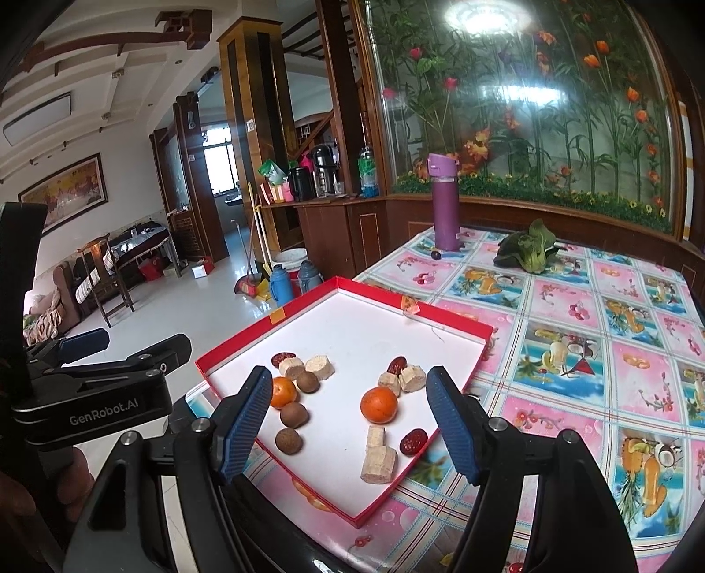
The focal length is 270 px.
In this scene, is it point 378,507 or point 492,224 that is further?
point 492,224

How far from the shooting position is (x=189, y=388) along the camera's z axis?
134.4 cm

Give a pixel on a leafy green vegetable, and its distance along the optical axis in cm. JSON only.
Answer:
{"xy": [527, 252], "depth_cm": 43.5}

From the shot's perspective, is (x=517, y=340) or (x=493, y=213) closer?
(x=517, y=340)

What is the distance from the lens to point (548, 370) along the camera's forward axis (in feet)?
0.81

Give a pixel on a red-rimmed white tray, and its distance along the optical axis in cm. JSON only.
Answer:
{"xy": [348, 294], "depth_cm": 44.1}

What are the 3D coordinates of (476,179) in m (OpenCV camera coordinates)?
(0.676, -0.632, 1.230)

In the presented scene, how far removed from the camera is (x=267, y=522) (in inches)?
5.99

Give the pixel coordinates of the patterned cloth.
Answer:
(595, 353)

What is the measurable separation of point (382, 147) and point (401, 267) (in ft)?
3.92

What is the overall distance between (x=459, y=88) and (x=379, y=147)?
0.60 metres

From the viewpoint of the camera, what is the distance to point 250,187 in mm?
1923

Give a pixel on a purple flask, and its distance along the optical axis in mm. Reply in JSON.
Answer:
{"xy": [444, 202], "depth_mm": 551}

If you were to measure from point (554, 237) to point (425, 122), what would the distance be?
117.7cm

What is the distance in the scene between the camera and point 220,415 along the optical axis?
0.08 m

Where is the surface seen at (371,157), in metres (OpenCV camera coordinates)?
(0.129, -0.828, 1.440)

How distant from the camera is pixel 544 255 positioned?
422 mm

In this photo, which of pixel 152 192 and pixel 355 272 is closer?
pixel 355 272

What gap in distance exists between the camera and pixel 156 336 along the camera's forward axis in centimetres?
189.1

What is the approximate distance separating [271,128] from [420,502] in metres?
2.38

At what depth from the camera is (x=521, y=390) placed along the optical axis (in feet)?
0.77
